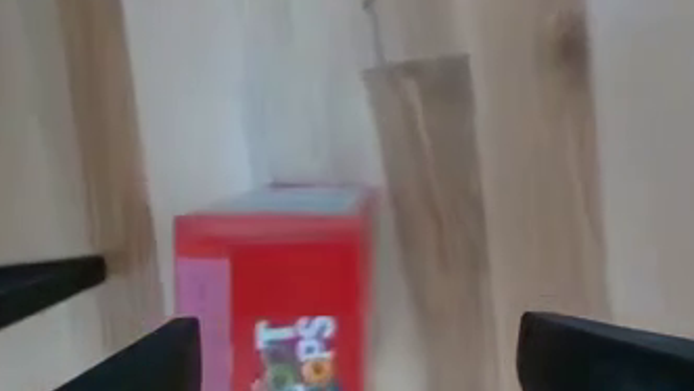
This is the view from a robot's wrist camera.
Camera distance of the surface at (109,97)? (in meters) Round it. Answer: 0.27
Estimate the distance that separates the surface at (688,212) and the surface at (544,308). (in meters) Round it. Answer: 0.06
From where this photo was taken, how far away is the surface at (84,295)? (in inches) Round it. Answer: 11
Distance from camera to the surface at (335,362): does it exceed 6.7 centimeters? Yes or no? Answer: yes
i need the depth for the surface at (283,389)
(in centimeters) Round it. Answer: 15
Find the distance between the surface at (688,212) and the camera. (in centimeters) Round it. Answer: 26
